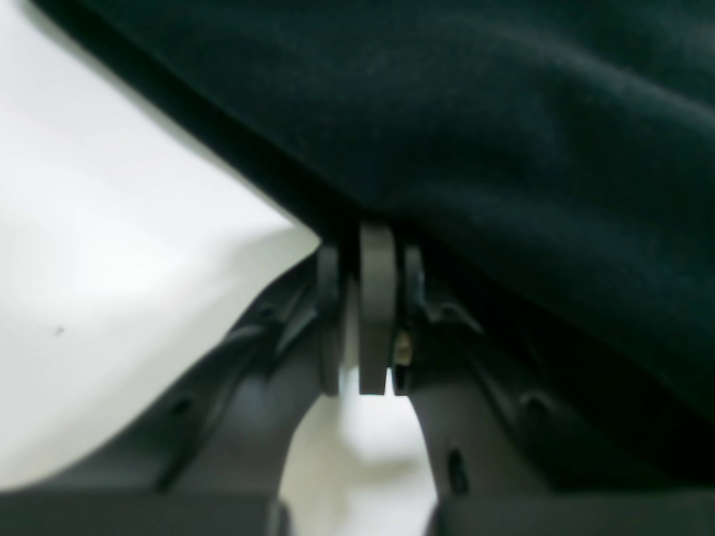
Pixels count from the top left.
What is the direct line distance between the spot at [161, 241] and the spot at [331, 79]? [centimeters] No need to be exact. Around 6 cm
I need to know: is the spot at [308, 64] over 16 cm from the camera? Nope
How far from the camera would you say the spot at [115, 269] is? [centimeters] No need to be exact. Around 10 cm
Estimate, in the real 3D scene, the distance from the spot at [405, 479] to the spot at [308, 64]. [centimeters] No need to be exact. Around 12 cm
The spot at [265, 357] vs the spot at [331, 79], which is nearer the lens? The spot at [265, 357]
Compute the depth of the spot at [385, 278] in camera coordinates. [centimeters] No need to be exact. Around 9 cm
